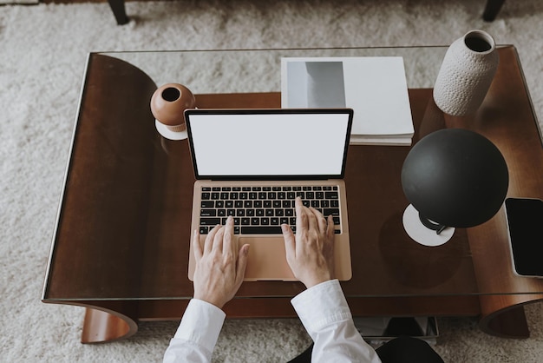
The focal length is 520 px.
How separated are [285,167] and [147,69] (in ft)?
1.61

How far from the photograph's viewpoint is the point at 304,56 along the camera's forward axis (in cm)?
126

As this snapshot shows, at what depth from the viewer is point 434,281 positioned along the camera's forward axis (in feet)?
3.31

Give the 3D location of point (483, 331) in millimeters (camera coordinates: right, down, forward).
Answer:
(541, 382, 1320)

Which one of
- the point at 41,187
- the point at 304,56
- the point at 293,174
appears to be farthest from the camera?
the point at 41,187

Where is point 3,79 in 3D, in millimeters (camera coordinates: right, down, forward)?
(-907, -345, 1748)

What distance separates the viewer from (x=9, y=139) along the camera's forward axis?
1.65m

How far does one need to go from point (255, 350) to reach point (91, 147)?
2.19 feet

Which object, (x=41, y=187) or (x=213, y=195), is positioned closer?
(x=213, y=195)

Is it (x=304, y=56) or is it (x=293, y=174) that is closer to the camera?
(x=293, y=174)

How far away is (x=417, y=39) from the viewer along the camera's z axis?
1.81m

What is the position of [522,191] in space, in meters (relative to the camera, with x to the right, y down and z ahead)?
(0.51, 0.02, 1.06)

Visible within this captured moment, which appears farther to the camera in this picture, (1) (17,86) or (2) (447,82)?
(1) (17,86)

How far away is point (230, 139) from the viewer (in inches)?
39.6

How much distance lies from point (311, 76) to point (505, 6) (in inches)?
41.7

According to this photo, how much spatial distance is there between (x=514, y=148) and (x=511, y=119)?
77mm

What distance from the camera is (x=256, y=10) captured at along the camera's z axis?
1864mm

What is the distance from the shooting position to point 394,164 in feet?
3.73

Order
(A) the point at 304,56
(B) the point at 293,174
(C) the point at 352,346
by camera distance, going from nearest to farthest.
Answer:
(C) the point at 352,346, (B) the point at 293,174, (A) the point at 304,56

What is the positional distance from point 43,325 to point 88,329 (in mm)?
154

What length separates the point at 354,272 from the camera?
3.33 ft

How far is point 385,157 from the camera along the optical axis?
3.76 ft

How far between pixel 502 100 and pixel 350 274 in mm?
548
